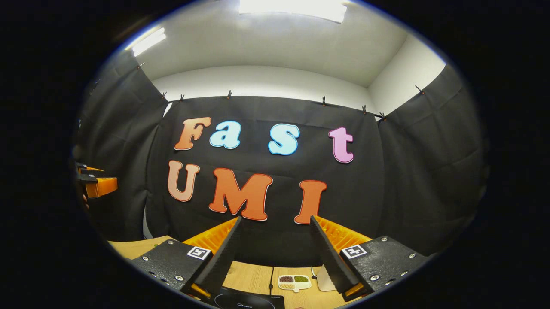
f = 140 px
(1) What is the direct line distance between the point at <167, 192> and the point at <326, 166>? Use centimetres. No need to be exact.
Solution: My estimate is 100 centimetres.
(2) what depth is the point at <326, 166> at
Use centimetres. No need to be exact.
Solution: 70 centimetres.
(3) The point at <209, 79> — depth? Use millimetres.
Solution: That's 1601 millimetres.
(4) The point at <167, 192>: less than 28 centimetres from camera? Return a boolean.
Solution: false
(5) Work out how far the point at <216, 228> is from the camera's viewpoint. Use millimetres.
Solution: It's 104 millimetres away.
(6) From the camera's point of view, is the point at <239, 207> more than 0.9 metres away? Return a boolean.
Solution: false
